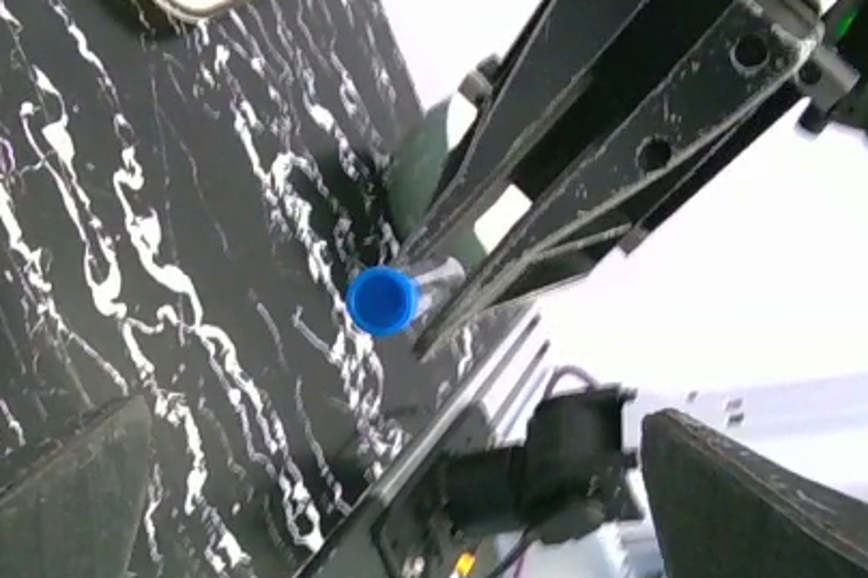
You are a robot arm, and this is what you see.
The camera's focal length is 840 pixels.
Input: whats the distance to the blue cap located at 385,297 from the gripper fingers
Use mm. No need to be exact. Format: JSON
Output: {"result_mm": 27}
